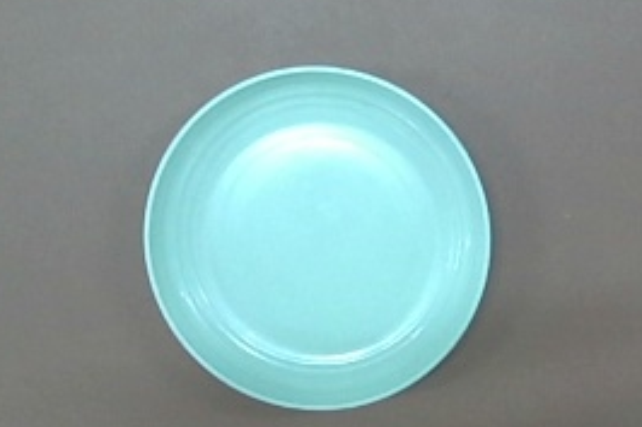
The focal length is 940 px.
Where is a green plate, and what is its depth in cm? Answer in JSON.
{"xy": [319, 237], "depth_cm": 55.3}
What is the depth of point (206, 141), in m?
0.533
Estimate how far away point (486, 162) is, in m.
0.552
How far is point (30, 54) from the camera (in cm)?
53.5
